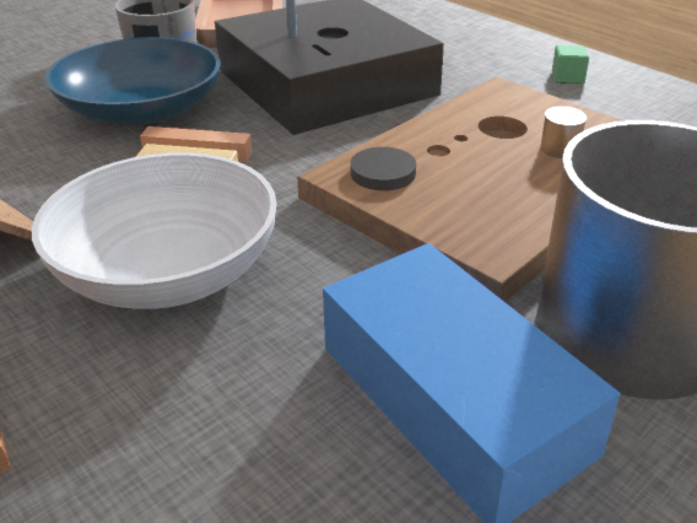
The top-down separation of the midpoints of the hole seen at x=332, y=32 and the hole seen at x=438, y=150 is 15 cm.
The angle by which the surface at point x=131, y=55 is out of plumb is 33°.
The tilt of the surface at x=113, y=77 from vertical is 54°.
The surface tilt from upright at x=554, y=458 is 0°.
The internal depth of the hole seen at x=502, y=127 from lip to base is 1 cm.
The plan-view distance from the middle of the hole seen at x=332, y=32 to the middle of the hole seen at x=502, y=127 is 15 cm.
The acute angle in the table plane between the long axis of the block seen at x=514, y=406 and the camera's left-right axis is 57°.
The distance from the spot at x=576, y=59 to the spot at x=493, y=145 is 15 cm.
